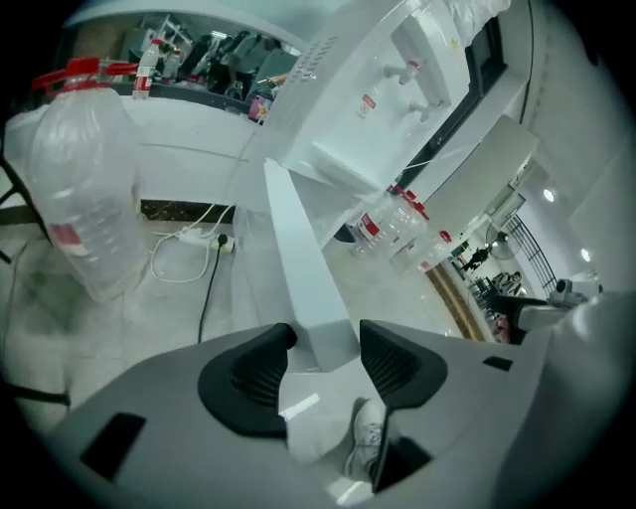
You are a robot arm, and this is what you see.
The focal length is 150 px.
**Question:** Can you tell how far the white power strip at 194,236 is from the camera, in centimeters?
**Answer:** 45.6

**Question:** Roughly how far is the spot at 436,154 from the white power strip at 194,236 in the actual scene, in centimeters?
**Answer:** 191.7

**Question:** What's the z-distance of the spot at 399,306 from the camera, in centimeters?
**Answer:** 89.9

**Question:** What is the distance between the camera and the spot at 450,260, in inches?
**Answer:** 85.0

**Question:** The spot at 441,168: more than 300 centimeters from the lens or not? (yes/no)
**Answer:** No.

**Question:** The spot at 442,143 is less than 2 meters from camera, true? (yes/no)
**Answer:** Yes.

